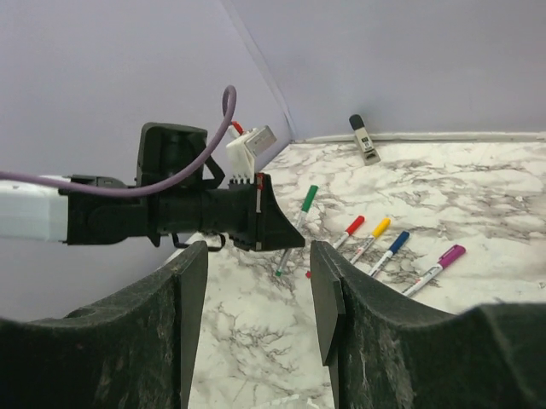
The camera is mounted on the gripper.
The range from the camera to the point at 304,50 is 0.775 m.
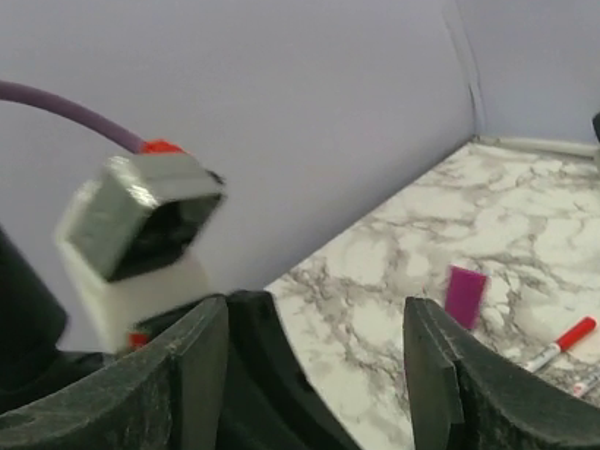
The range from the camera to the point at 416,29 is 0.822 m.
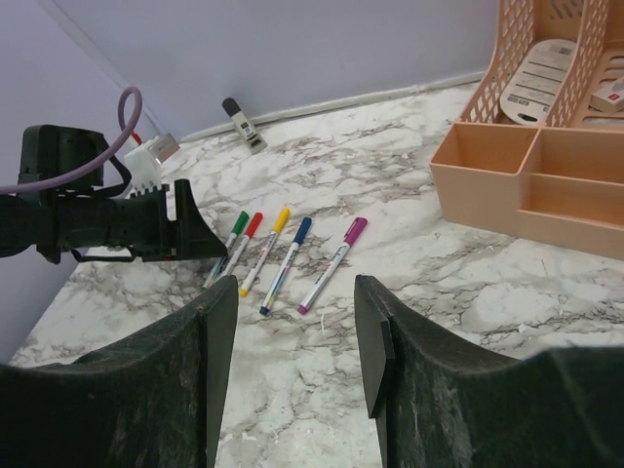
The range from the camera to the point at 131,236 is 0.436 m.
